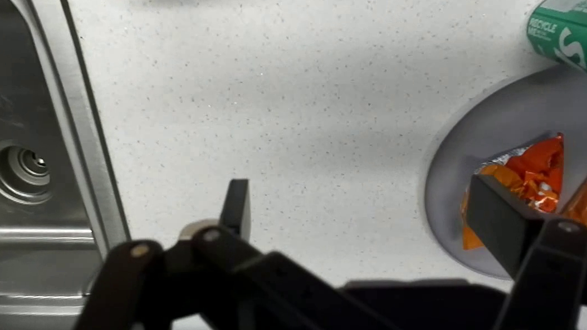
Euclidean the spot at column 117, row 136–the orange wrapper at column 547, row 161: 448 millimetres
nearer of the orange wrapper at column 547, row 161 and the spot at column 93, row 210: the orange wrapper at column 547, row 161
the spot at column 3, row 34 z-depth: 411 millimetres
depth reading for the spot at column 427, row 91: 404 millimetres
